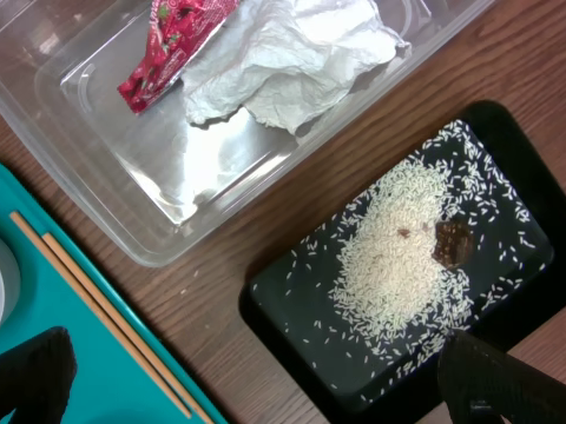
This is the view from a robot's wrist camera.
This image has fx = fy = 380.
(1) How far away does the spot at 190,27 sit from the point where this was shot, in inches?
Solution: Approximately 11.1 in.
(2) In three-dimensional space, how far apart are the spot at 157,60 and the spot at 406,205, in inches?
Solution: Approximately 9.6 in.
(3) How far away does the spot at 214,148 sit from the point where this was shot, in inches?
Solution: Looks like 13.0 in.
(4) Distance of the spot at 406,205 from the lens, in inches?
Solution: Estimated at 13.9 in.
(5) How much extra depth does the spot at 318,340 have over the spot at 157,60, in inches?
Solution: Depth difference is 2.9 in.
(6) the depth at the spot at 501,206, in inches?
Solution: Its depth is about 14.4 in.
(7) Camera-to-spot at 402,145 range, in inches?
Solution: Somewhere near 13.9 in.
(8) Checking: how far is the spot at 214,148 from the spot at 318,340, in inches?
Solution: Close to 7.9 in.
